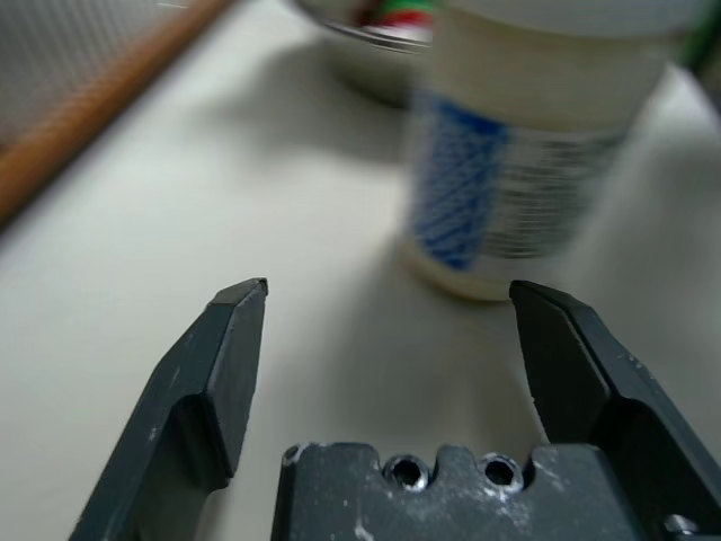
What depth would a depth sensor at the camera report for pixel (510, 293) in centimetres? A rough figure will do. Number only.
11

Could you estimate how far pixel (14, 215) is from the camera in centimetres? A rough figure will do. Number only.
17

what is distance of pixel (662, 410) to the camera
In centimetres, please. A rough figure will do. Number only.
7

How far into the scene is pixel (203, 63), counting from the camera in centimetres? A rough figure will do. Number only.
25

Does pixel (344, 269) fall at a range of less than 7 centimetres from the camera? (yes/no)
No

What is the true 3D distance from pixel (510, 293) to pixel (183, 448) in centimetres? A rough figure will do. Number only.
8

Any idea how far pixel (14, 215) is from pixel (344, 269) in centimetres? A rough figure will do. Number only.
13

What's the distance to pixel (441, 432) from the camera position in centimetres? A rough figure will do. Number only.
11

